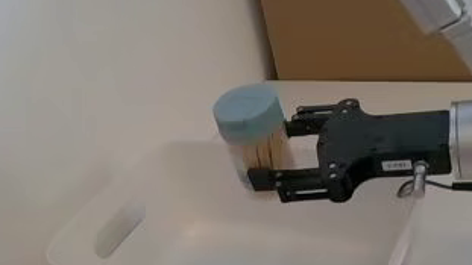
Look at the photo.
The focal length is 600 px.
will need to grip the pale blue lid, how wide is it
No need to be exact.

Roughly 50mm

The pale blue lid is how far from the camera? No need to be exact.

Roughly 439mm

